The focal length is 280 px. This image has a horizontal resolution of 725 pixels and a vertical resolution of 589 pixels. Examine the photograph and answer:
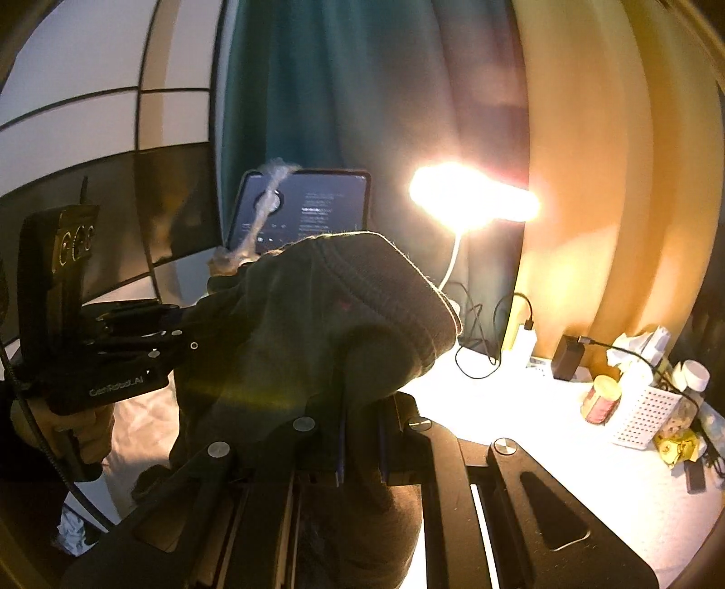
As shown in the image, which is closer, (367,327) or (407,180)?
(367,327)

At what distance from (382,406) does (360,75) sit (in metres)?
0.46

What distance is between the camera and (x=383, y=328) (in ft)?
0.29

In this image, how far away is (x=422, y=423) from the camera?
0.07 m

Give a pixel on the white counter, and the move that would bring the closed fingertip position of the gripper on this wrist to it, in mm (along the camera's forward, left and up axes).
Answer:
[521, 431], offset (172, -222, -150)

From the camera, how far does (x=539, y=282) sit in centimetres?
34.5

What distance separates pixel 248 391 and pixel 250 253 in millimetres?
348

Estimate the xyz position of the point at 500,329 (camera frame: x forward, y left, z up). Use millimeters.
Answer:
(427, -240, -59)

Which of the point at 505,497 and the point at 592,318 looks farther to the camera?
the point at 592,318

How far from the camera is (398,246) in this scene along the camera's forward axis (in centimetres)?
46.6

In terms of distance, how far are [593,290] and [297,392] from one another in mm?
391

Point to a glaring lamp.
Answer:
(471, 200)

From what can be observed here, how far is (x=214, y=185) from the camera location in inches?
19.73

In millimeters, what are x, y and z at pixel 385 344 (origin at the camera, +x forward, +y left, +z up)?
(88, -9, -16)

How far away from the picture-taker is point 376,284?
0.305 feet

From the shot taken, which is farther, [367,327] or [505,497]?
[367,327]

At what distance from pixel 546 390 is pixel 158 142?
79.2 centimetres

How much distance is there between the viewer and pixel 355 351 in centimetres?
9.1

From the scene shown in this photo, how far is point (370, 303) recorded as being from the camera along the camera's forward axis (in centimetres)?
9.1
